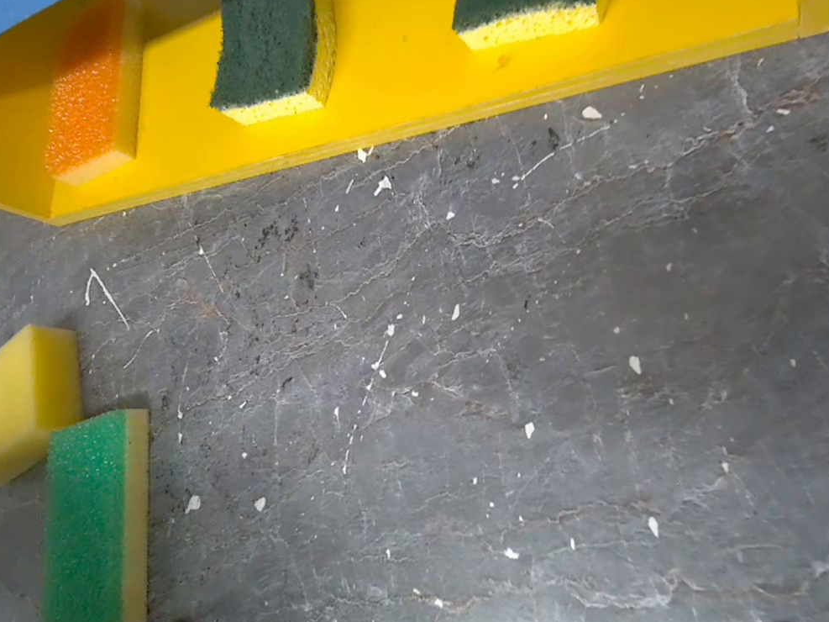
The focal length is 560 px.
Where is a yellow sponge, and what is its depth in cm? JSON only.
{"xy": [18, 396], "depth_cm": 36.7}
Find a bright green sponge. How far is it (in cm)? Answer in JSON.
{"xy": [96, 543], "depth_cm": 32.0}
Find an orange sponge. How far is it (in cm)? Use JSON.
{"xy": [96, 81], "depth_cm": 37.9}
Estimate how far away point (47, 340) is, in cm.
38.2
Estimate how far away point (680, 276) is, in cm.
21.9
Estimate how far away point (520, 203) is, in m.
0.26
